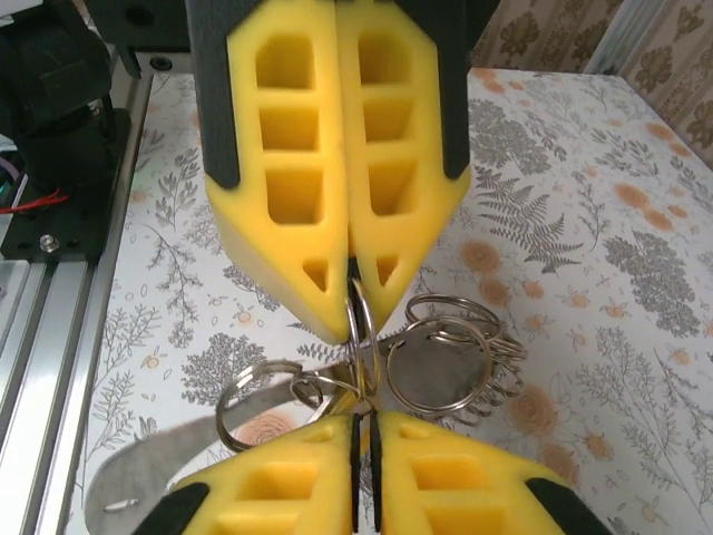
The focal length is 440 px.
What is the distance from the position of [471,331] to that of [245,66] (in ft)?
1.030

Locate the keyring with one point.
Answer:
(363, 334)

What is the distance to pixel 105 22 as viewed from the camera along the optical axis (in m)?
0.102

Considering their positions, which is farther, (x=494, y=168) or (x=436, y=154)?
(x=494, y=168)

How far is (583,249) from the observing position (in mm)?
443

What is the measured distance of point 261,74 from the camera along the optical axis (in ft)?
0.257

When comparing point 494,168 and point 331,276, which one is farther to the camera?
point 494,168

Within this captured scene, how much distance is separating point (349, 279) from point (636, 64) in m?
0.864

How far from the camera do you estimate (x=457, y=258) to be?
1.350 ft

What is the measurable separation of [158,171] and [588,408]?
43.7cm

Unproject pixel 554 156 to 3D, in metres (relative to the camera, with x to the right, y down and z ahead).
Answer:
(0.241, -0.137, 0.537)

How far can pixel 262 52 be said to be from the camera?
0.077 metres

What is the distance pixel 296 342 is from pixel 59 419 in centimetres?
16.2

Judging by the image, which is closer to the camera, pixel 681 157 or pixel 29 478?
pixel 29 478

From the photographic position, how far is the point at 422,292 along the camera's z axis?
0.381 m

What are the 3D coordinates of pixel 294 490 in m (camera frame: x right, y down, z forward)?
(-0.011, 0.038, 0.073)

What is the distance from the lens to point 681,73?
0.648 meters

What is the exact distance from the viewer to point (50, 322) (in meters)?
0.316
